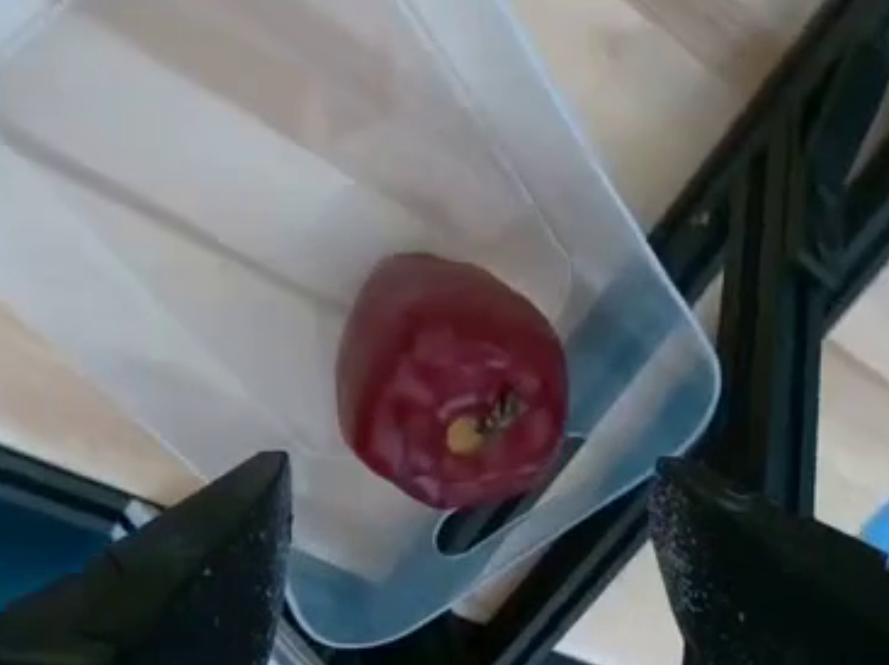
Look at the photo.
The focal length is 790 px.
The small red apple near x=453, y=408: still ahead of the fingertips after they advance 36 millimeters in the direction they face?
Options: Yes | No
Yes

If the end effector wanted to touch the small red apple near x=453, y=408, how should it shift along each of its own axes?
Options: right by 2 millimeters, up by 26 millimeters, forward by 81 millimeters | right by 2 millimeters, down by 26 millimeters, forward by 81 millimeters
right by 2 millimeters, down by 26 millimeters, forward by 81 millimeters

